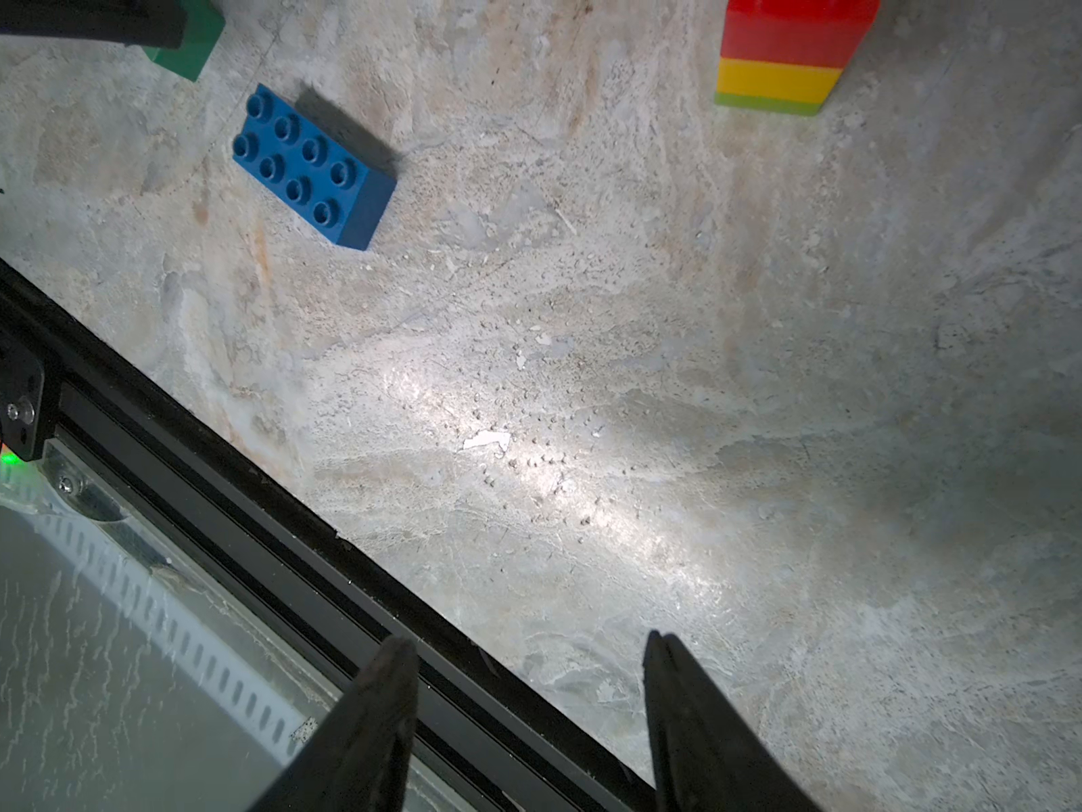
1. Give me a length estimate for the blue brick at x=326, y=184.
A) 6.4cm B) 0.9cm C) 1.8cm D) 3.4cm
A) 6.4cm
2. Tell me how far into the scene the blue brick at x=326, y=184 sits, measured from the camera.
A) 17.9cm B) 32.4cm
A) 17.9cm
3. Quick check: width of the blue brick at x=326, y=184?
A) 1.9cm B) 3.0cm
B) 3.0cm
